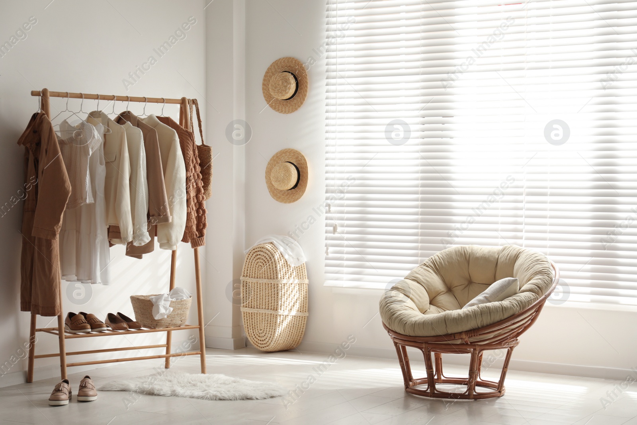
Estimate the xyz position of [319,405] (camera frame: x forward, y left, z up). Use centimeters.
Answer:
(295, 0, -94)

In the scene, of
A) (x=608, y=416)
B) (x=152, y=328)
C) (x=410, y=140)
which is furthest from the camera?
(x=410, y=140)

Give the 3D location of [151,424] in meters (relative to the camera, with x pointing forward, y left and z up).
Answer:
(2.60, 0.72, -0.92)

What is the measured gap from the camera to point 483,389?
3.24m

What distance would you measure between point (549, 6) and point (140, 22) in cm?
265

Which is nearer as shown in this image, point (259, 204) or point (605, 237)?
point (605, 237)

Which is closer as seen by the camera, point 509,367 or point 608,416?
point 608,416

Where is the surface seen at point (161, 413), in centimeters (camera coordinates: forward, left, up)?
(278, 72, -93)

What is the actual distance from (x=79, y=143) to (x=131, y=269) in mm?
1137

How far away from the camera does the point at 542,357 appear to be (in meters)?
3.75

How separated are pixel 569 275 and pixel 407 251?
1.03 metres

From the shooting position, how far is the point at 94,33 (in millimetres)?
3691

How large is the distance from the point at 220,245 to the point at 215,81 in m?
1.25

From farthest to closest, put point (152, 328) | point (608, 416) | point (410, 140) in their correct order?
point (410, 140), point (152, 328), point (608, 416)

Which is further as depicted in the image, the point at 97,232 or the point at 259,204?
the point at 259,204

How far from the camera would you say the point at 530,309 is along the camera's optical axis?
2.91 metres

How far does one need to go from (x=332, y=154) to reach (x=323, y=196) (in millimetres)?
313

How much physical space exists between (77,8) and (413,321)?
8.69ft

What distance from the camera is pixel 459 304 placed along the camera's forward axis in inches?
135

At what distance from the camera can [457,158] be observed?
396 cm

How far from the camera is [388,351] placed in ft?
13.5

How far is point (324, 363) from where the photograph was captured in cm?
394

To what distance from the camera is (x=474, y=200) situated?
393 centimetres
